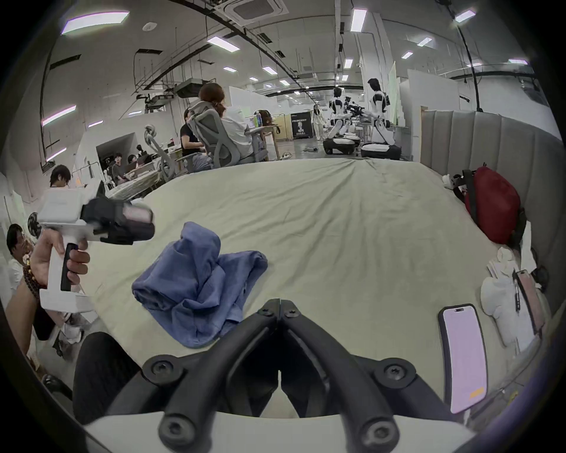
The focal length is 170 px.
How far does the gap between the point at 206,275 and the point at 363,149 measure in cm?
305.5

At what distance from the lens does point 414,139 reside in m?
2.039

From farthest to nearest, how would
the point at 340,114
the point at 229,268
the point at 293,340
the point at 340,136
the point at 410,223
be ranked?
the point at 340,136, the point at 340,114, the point at 410,223, the point at 229,268, the point at 293,340

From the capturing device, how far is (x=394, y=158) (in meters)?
2.267

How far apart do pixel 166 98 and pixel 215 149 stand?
23.615ft

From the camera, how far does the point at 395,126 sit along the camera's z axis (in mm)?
2323

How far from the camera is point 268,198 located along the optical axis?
54.0 centimetres

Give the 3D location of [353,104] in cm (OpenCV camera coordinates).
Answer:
(117.6, -205.6, 218.4)

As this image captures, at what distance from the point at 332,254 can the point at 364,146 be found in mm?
3023

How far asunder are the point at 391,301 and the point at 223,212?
48.4 cm

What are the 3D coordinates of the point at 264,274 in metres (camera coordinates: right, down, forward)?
(-0.032, 0.080, 0.273)

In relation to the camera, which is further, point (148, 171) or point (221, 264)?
point (148, 171)

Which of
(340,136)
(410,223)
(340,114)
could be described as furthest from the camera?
(340,136)

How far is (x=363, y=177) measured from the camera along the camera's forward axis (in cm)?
62.0

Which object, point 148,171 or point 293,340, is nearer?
point 293,340

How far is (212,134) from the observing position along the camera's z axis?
124.1cm

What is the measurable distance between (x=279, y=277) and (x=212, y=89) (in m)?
1.540

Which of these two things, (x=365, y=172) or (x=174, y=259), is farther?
(x=365, y=172)

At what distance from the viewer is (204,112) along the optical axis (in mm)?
1060

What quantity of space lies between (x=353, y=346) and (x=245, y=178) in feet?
2.618

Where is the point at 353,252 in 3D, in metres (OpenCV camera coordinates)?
(0.129, 0.047, 0.291)

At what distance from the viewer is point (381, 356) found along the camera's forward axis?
13.3cm

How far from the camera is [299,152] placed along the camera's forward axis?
4222 millimetres
